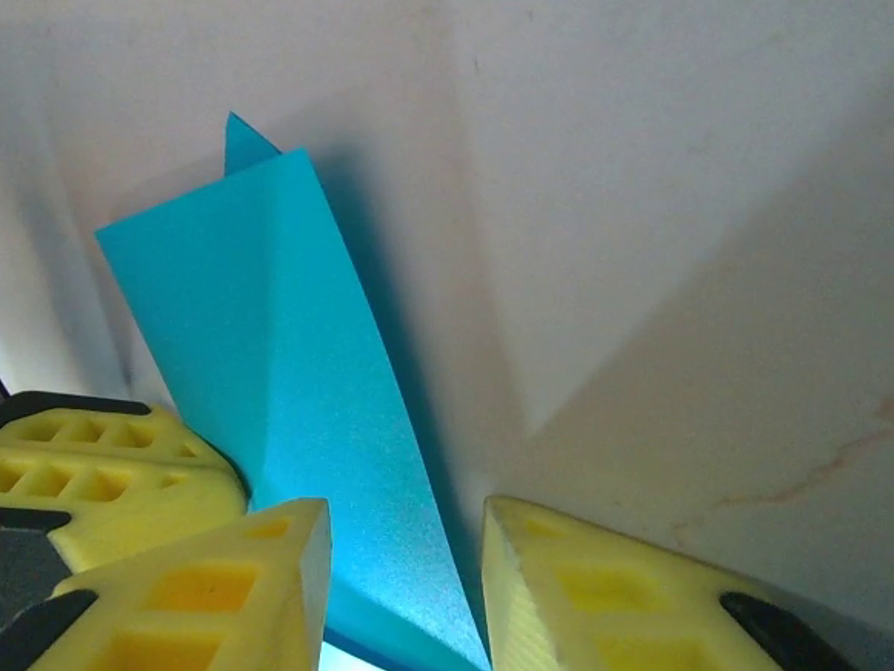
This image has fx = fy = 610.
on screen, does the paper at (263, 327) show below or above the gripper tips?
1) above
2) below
1
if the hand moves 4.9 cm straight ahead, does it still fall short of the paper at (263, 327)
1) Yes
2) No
2
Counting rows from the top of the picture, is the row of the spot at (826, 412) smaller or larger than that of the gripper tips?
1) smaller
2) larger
1
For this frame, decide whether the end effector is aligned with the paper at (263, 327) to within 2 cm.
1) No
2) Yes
1
